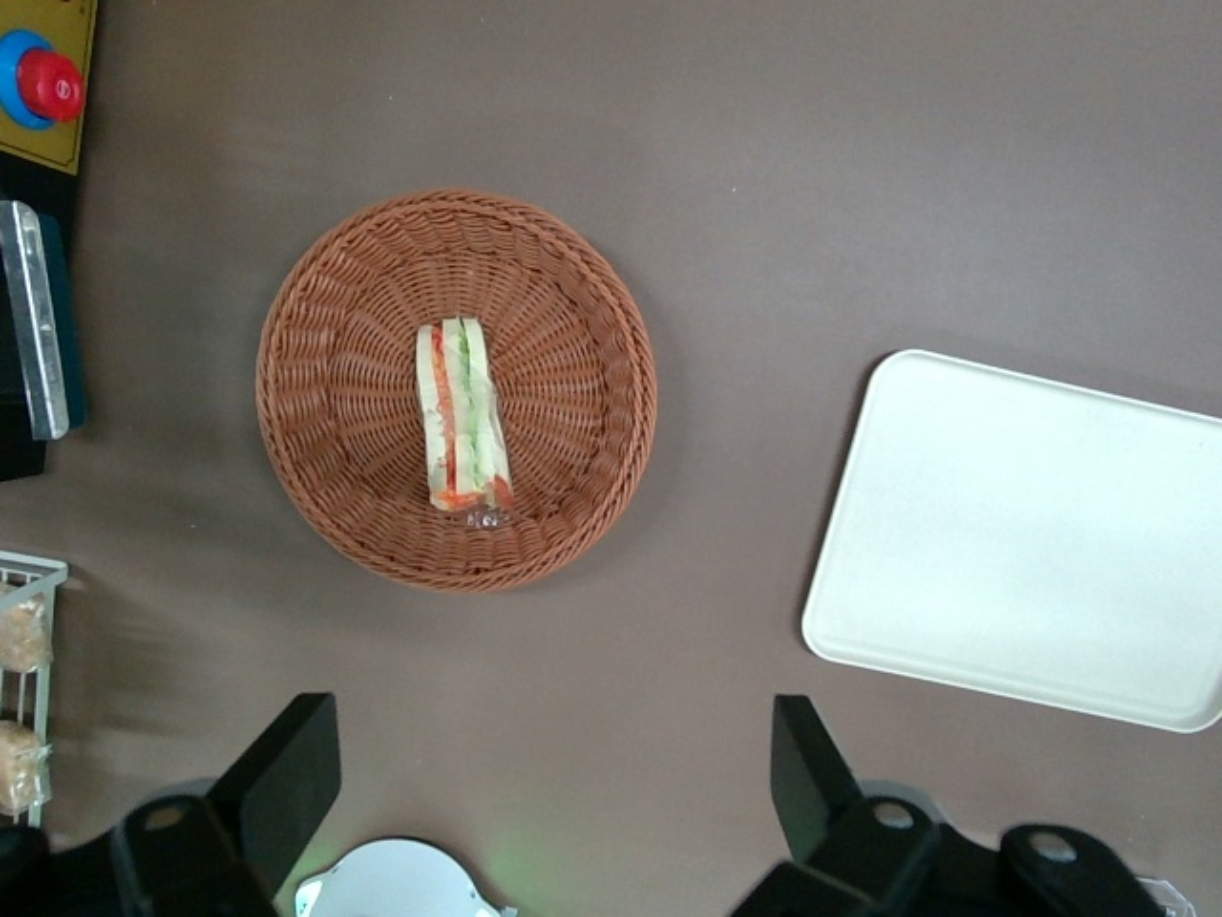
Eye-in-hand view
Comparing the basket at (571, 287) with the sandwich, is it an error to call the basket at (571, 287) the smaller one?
yes
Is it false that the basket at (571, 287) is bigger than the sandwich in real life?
no
